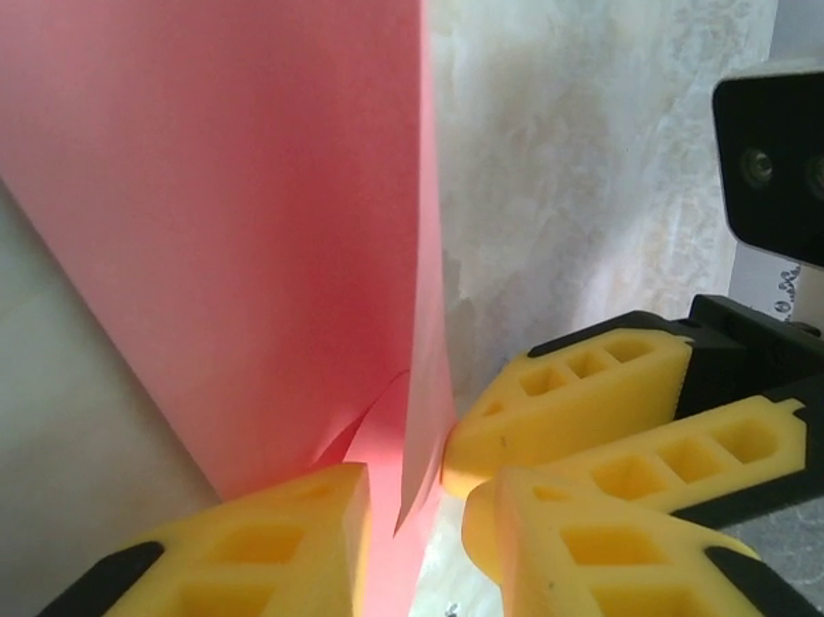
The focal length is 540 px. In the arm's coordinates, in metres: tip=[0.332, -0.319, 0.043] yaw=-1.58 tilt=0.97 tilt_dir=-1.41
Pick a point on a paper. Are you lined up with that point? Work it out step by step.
Paper: at (245, 164)
Spot straight below the gripper: (338, 445)
Gap right in the picture ≈ -0.014 m
Gap up in the picture ≈ 0.055 m
Picture right, in the arm's axes = (cos(yaw), sin(yaw)) = (cos(-1.58), sin(-1.58)) = (-0.009, -1.000)
Picture up, in the arm's axes = (-sin(yaw), cos(yaw)) = (1.000, -0.009)
Move = gap right × picture right + gap up × picture up = -0.014 × (-0.009, -1.000) + 0.055 × (1.000, -0.009) = (0.055, 0.014) m
Target = tip + move = (0.332, -0.319) + (0.055, 0.014) = (0.387, -0.305) m
Distance to move = √(0.055² + 0.014²) = 0.057 m
Lined up (within 0.02 m)? 0.057 ≥ 0.02, so no
